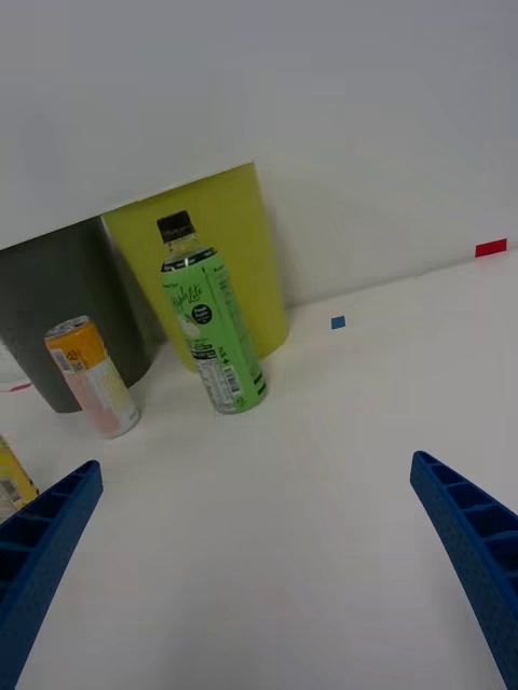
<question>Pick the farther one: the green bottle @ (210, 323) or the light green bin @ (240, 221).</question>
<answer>the light green bin</answer>
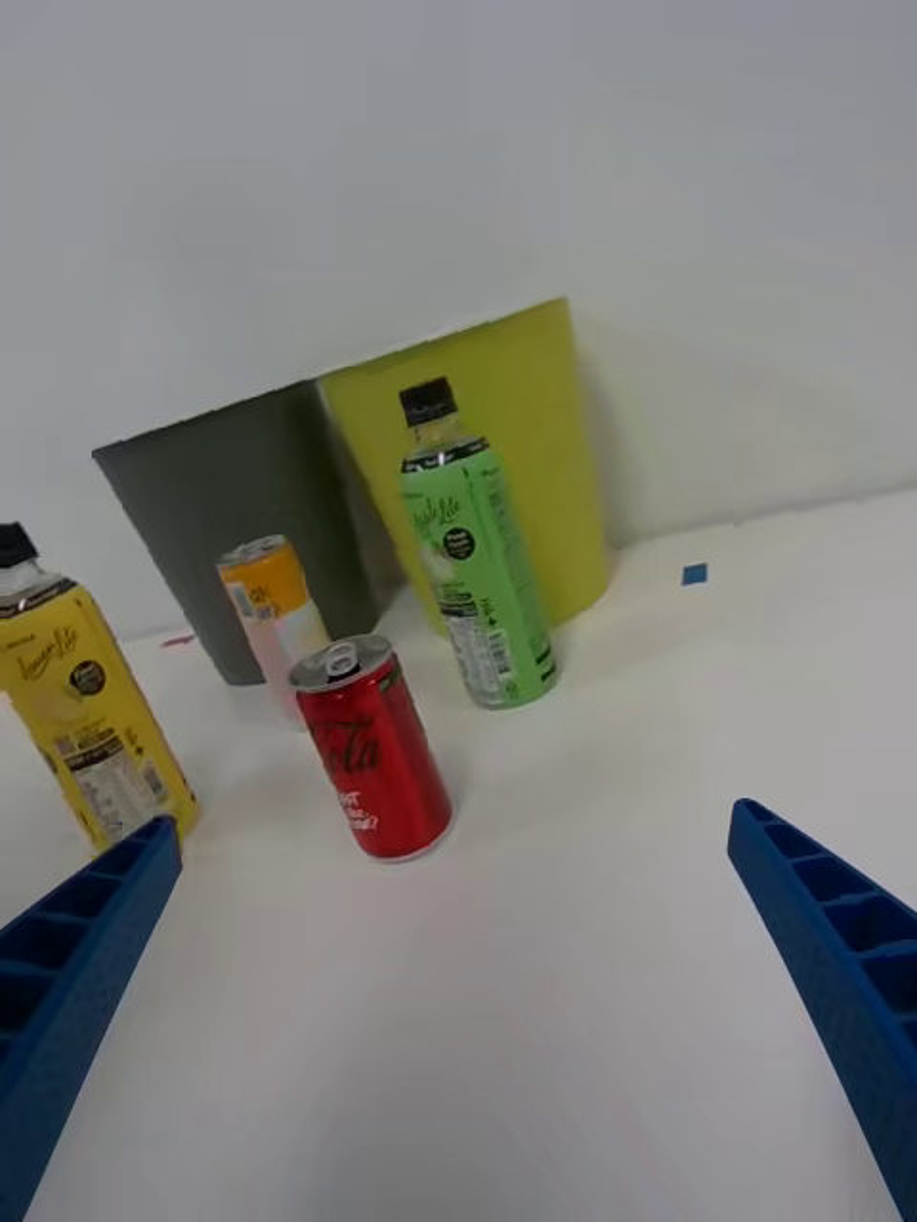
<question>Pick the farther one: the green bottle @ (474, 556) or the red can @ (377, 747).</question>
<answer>the green bottle</answer>
